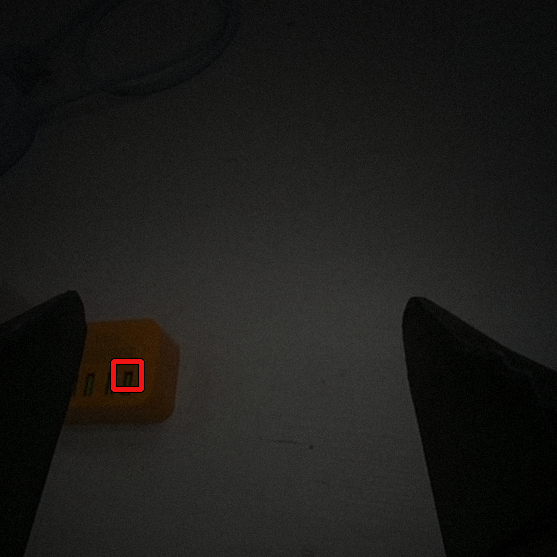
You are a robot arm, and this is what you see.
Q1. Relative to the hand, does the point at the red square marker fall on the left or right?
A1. left

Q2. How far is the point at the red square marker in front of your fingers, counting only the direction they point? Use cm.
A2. 6.3

